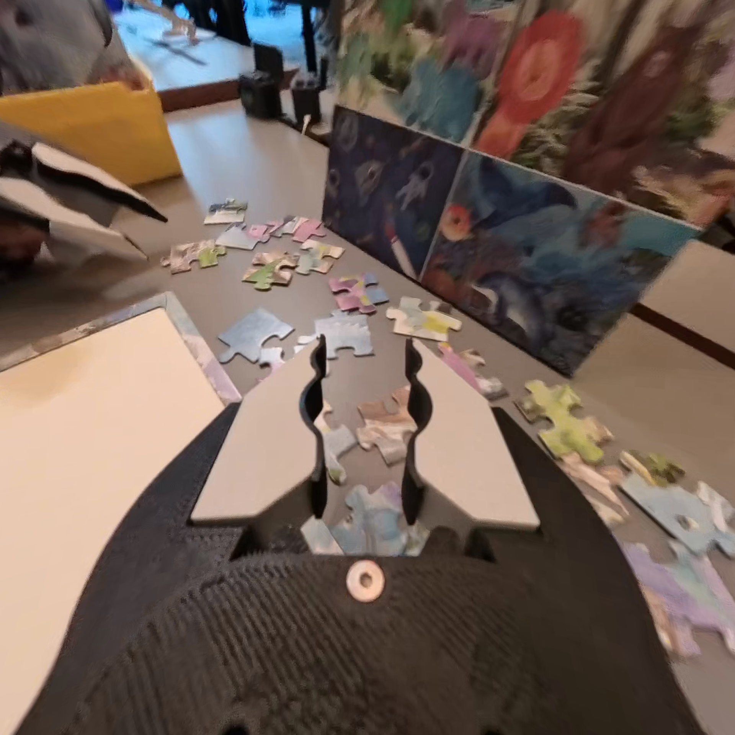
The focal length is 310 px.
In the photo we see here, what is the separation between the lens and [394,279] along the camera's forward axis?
30.7 centimetres

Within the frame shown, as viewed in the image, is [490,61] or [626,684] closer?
[626,684]

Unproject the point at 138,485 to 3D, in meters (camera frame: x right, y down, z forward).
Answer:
(-0.139, 0.072, 0.188)

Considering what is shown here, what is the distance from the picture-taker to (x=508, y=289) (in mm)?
244

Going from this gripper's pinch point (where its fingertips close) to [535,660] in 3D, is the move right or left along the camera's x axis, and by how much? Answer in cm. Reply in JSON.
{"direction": "right", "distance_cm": 2.3}

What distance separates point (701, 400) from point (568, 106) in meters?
0.223

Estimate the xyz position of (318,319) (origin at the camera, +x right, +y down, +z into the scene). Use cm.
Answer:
(-4.3, -4.3, 27.3)

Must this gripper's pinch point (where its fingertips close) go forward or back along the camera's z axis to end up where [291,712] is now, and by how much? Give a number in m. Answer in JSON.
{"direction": "back", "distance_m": 0.115}

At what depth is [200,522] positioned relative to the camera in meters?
0.062

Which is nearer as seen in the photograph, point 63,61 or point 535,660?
point 535,660

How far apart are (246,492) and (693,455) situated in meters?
0.277

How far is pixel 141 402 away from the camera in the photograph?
22.2cm

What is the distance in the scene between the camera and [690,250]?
0.335 metres

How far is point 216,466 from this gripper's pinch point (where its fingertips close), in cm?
9.5

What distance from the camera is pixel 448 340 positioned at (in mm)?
260

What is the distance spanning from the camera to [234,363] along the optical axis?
0.803 feet

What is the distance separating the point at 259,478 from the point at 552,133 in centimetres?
25.3

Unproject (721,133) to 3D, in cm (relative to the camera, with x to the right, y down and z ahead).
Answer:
(17.0, -11.3, 14.8)

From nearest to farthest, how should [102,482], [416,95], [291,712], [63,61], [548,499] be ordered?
1. [291,712]
2. [548,499]
3. [102,482]
4. [416,95]
5. [63,61]

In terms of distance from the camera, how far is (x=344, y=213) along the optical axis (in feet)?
1.089

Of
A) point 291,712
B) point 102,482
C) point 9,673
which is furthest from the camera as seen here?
point 102,482

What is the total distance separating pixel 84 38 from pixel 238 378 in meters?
0.453

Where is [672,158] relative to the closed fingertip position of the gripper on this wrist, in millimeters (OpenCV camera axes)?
(160, -95, 9)

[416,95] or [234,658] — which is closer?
[234,658]

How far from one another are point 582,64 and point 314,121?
20.74 inches

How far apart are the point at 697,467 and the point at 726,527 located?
0.116ft

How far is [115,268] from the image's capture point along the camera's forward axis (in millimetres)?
312
